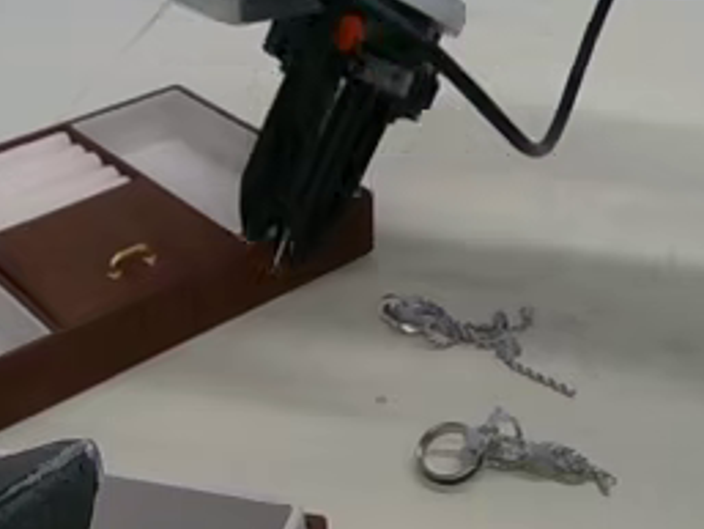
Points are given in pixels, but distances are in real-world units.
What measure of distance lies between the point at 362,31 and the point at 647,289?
0.161 metres

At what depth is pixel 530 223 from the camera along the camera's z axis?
1.582 ft

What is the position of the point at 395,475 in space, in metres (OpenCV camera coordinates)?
(0.015, 0.069, 0.352)

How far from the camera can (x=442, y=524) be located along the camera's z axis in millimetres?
333

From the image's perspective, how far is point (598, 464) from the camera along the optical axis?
352 millimetres

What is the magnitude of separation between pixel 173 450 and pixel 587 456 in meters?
0.140

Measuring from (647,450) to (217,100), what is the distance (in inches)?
13.47

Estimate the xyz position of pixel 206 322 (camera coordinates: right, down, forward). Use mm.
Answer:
(-56, 23, 422)

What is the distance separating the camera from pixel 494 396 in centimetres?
38.3

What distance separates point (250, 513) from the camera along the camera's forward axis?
0.878ft

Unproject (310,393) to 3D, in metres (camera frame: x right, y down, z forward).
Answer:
(-0.015, 0.047, 0.390)

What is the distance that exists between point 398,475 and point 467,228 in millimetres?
158

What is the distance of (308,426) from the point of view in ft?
1.231

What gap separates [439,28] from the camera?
37.7 cm

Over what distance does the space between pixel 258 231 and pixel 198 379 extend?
0.062 m

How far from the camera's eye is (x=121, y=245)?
16.77 inches

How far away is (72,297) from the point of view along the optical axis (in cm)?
39.8
